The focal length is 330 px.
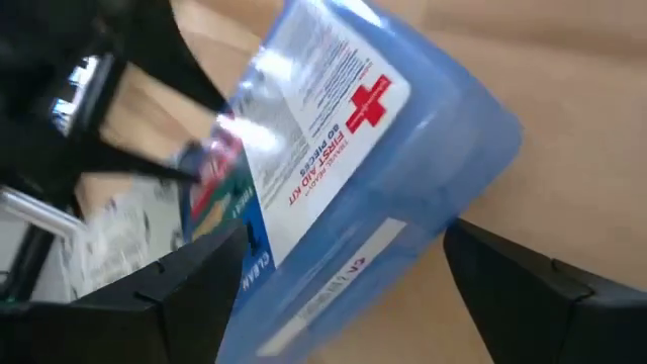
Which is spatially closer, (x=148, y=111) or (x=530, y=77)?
(x=530, y=77)

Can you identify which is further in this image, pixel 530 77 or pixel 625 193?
pixel 530 77

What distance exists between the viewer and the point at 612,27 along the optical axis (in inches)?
4.94

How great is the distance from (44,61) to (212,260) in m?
0.114

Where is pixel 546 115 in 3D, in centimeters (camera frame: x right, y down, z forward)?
(9.1, -2.7, 13.2)

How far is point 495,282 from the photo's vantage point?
0.266 feet

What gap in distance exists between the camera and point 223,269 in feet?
0.282

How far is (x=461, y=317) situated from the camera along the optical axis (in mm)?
132

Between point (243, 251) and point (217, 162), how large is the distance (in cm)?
7.5

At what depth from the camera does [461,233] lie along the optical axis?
0.097 meters

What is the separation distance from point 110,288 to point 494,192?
136mm

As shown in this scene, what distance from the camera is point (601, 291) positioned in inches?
2.42

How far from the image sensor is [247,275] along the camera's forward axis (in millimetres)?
130

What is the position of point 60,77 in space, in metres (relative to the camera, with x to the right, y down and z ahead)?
(-0.105, -0.042, 0.131)

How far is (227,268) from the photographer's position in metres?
0.089

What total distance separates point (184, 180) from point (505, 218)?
154mm

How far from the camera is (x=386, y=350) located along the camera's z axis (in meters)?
0.151

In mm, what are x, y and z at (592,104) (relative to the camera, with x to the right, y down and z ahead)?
(103, -29, 123)

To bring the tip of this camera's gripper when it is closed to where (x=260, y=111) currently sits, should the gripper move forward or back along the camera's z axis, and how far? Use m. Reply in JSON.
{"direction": "forward", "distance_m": 0.037}

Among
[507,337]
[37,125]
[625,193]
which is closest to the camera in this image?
[507,337]

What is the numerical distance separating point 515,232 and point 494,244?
0.182ft

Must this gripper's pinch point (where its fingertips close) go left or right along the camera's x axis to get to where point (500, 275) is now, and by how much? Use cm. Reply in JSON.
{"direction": "right", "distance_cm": 3.3}

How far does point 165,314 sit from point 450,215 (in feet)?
0.300

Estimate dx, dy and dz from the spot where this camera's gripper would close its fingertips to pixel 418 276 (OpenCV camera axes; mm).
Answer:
(33, 24, 38)

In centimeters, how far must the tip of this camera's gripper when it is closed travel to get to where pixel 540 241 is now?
7.4

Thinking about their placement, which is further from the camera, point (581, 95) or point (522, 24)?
point (522, 24)

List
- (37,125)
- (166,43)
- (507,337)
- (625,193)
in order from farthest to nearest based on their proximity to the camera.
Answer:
(166,43) → (37,125) → (625,193) → (507,337)
